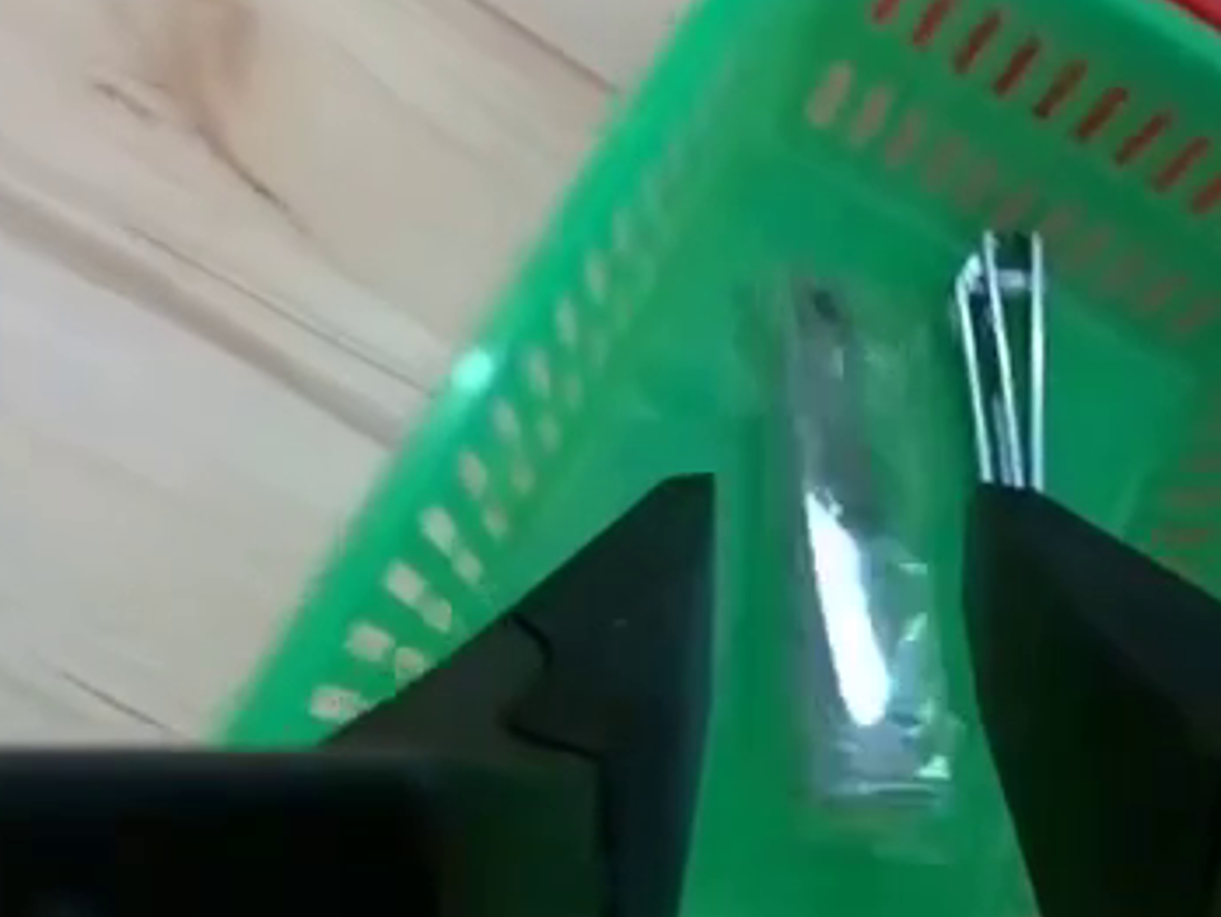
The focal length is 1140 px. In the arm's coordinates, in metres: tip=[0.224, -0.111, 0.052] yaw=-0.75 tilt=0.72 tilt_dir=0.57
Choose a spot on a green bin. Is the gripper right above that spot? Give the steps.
Green bin: at (659, 320)
Spot straight below the gripper: (704, 594)
Gap right in the picture ≈ -0.008 m
Gap up in the picture ≈ 0.043 m
Picture right, in the arm's axes = (cos(yaw), sin(yaw)) = (cos(-0.75), sin(-0.75)) = (0.732, -0.682)
Picture up, in the arm's axes = (-sin(yaw), cos(yaw)) = (0.682, 0.732)
Move = gap right * picture right + gap up * picture up = -0.008 * (0.732, -0.682) + 0.043 * (0.682, 0.732) = (0.023, 0.037) m
New position = tip + move = (0.224, -0.111) + (0.023, 0.037) = (0.247, -0.074) m
Distance to move = sqrt(0.023^2 + 0.037^2) = 0.044 m
Lined up (within 0.02 m)? 0.044 >= 0.02, so no
